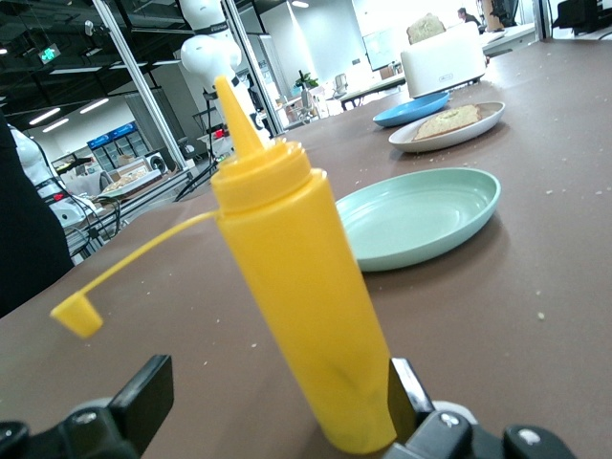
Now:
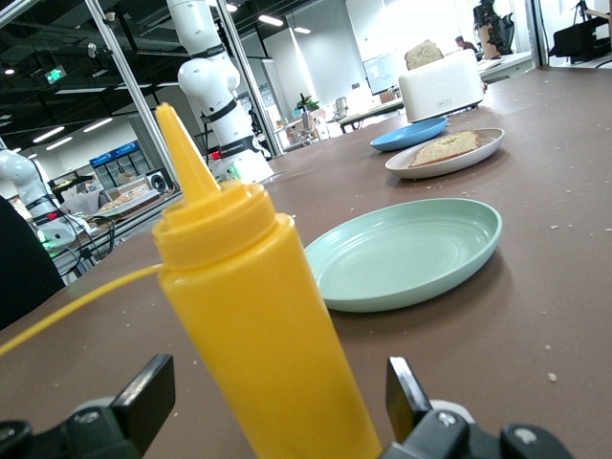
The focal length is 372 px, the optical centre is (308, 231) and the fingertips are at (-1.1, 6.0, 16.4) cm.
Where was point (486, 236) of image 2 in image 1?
[485, 201]
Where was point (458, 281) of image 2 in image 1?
[459, 241]
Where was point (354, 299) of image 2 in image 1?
[366, 259]
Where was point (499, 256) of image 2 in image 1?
[497, 219]
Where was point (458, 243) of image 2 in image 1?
[459, 208]
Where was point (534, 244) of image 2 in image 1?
[529, 207]
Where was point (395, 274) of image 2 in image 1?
[401, 238]
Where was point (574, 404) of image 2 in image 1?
[558, 336]
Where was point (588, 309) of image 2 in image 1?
[575, 261]
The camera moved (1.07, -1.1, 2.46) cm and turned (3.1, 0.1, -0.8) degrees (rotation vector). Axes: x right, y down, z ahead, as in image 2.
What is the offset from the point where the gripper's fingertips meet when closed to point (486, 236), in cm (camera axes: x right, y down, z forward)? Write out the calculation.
Match in image 1: (485, 201)
Lens distortion: small, but the shift is too small to rely on once the turn is undone
Estimated depth ≈ 32.4 cm
Right of the camera = (x − centre x) × depth ÷ focal length = (486 − 308) × 32.4 ÷ 372 = 15.5 cm
Down from the camera = (y − centre y) × depth ÷ focal length = (236 − 231) × 32.4 ÷ 372 = 0.4 cm
Offset = (right, down, depth) − fingertips = (15.5, 0.4, 32.4) − (-1.1, 6.0, 16.4) = (16.6, -5.6, 16.0) cm
Between the fingers? no
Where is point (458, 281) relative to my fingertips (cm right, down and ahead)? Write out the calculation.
Match in image 1: (459, 241)
Lens distortion: small
Without the rotation = (459, 241) rotated by (-3.1, -0.1, 0.8) degrees = (458, 263)
Shift in y = 263 − 281 = -18 px
Pixels from centre = 263 − 231 = 32 px
Depth = (focal length × move down − pixels from centre × move ahead) ÷ shift = (372 × (-1.1) − 32 × 2.46) ÷ (-18) = (-409.2 − 78.72) ÷ (-18) = -487.92 ÷ (-18) = 27.1 cm
Right of the camera = (x − centre x) × depth ÷ focal length = (458 − 308) × 27.1 ÷ 372 = 10.9 cm
Down from the camera = (y − centre y) × depth ÷ focal length = (281 − 231) × 27.1 ÷ 372 = 3.6 cm
Offset = (right, down, depth) − fingertips = (10.9, 3.6, 27.1) − (-1.1, 6.0, 16.4) = (12.0, -2.4, 10.7) cm
Between the fingers? no
